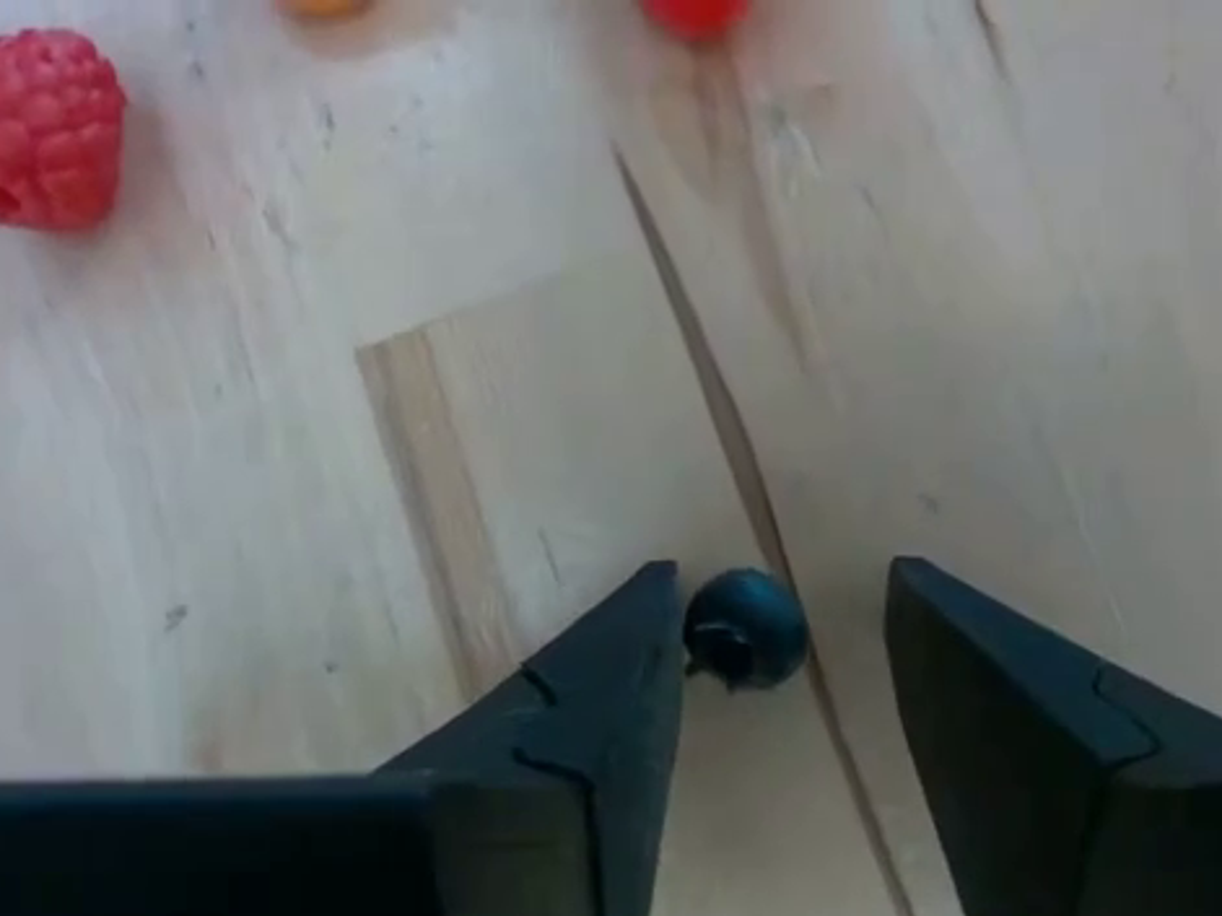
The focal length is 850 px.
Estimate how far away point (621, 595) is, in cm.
9.5
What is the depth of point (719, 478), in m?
0.111
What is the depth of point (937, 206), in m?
0.115
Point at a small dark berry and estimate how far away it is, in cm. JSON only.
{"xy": [745, 626], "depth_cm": 10.4}
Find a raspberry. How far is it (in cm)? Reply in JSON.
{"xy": [11, 128], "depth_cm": 10.4}
